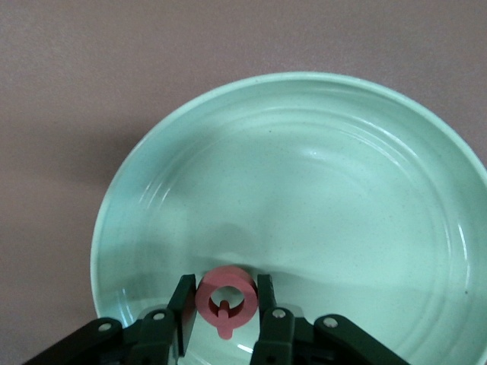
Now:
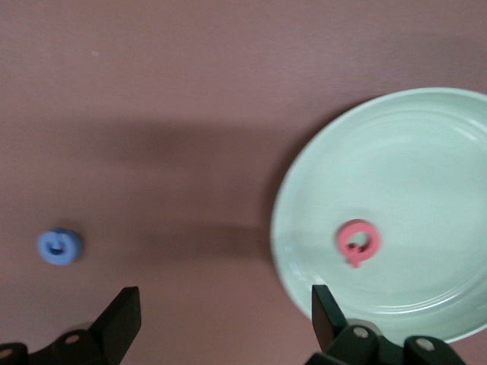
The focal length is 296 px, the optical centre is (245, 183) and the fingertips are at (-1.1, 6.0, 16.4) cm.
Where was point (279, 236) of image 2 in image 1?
[102, 292]
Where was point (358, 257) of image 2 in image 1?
[227, 323]
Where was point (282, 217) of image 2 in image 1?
[106, 258]
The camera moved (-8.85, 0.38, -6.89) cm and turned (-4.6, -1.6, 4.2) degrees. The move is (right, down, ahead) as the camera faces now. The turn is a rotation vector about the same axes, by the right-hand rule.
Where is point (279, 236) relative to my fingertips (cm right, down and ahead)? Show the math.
Match in image 1: (102, 292)
Lens distortion: small
Without the rotation = (102, 292) rotated by (4.6, 1.6, -4.2) degrees = (123, 274)
Disparity in x = 123 - 279 = -156 px
Pixels from centre = 123 - 245 = -122 px
Depth = (focal length * move right - pixels from centre * move ahead) / disparity = (296 * (-8.85) - (-122) * (-6.89)) / (-156) = (-2619.6 - 840.58) / (-156) = -3460.18 / (-156) = 22.2 cm
Right of the camera = (x - centre x) * depth / focal length = (279 - 245) * 22.2 / 296 = 2.5 cm
Down from the camera = (y - centre y) * depth / focal length = (236 - 183) * 22.2 / 296 = 4.0 cm
Offset = (right, down, depth) - fingertips = (2.5, 4.0, 22.2) - (-1.1, 6.0, 16.4) = (3.6, -2.0, 5.8) cm
Between the fingers? no
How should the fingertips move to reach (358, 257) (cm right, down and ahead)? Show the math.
Match in image 1: (227, 323)
Lens distortion: small
Without the rotation = (227, 323) rotated by (4.6, 1.6, -4.2) degrees = (245, 295)
Disparity in x = 245 - 358 = -113 px
Pixels from centre = 245 - 245 = 0 px
Depth = (focal length * move right - pixels from centre * move ahead) / disparity = (296 * (-8.85) - 0 * (-6.89)) / (-113) = (-2619.6 - 0) / (-113) = -2619.6 / (-113) = 23.2 cm
Right of the camera = (x - centre x) * depth / focal length = (358 - 245) * 23.2 / 296 = 8.9 cm
Down from the camera = (y - centre y) * depth / focal length = (257 - 183) * 23.2 / 296 = 5.8 cm
Offset = (right, down, depth) - fingertips = (8.9, 5.8, 23.2) - (-1.1, 6.0, 16.4) = (10.0, -0.2, 6.8) cm
Between the fingers? no
